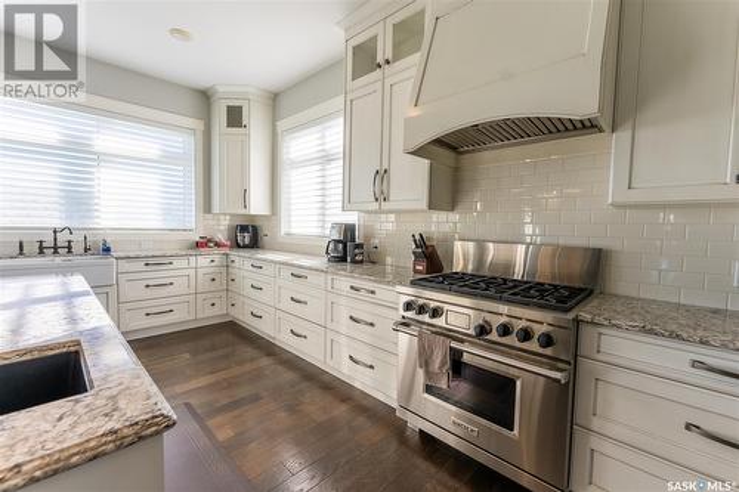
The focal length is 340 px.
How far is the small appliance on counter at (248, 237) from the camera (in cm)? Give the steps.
Edges: (246, 224), (246, 248)
Physical size: about 31.7 cm
Size in pixels = 248 - 224 = 24 px
Depth = focal length * physical size / size in pixels = 340 * 31.7 / 24 = 449.1 cm
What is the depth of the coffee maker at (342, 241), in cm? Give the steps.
Edges: (340, 222), (340, 261)
Physical size: about 36.0 cm
Size in pixels = 261 - 222 = 39 px
Depth = focal length * physical size / size in pixels = 340 * 36.0 / 39 = 313.8 cm
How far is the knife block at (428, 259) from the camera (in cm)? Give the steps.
Edges: (412, 265), (443, 265)
Physical size: about 21.1 cm
Size in pixels = 443 - 412 = 31 px
Depth = focal length * physical size / size in pixels = 340 * 21.1 / 31 = 231.4 cm
